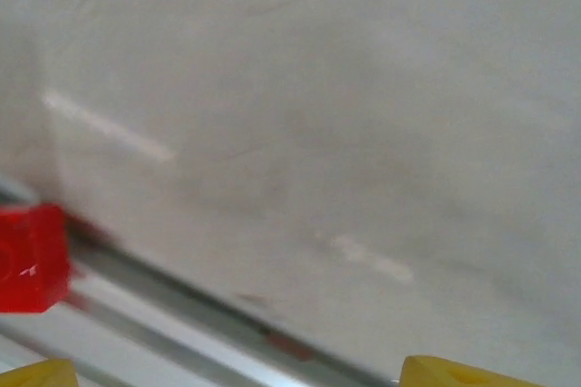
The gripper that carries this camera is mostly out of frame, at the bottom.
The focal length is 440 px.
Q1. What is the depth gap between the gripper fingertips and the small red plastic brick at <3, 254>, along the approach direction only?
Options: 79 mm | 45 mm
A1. 45 mm

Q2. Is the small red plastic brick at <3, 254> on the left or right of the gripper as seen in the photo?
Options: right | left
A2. left

